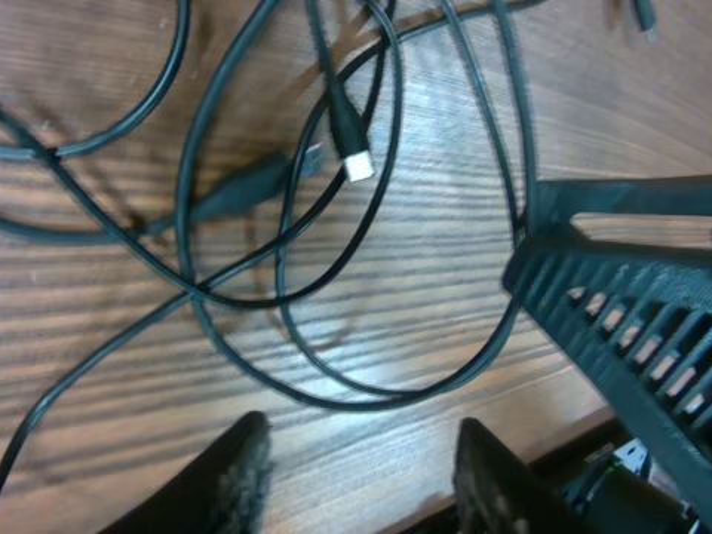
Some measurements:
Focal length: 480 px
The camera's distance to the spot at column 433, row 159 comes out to 20.9 cm.
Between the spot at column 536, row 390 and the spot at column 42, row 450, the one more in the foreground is the spot at column 42, row 450.
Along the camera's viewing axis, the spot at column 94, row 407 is 16.1 cm out.
